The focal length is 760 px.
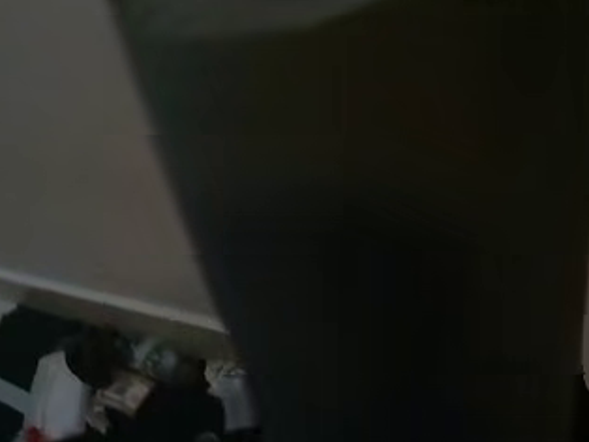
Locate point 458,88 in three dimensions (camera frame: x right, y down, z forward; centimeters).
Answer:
(1.0, -0.8, 4.7)

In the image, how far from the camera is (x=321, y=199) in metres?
0.07

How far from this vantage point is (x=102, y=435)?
0.70 meters

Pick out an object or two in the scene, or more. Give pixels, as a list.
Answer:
- handle [383, 263]

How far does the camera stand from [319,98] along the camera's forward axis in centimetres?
4.8

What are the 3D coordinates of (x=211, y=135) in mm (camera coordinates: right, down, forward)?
(-5, -6, 52)

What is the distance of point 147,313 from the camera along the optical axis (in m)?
0.72

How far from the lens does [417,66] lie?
1.83 inches

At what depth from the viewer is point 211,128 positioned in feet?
0.17

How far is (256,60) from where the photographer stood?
48mm

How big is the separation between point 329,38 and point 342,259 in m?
0.03

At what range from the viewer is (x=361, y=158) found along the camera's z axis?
0.07 meters

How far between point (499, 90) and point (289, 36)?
0.01 metres

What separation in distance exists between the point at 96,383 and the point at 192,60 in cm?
72.4
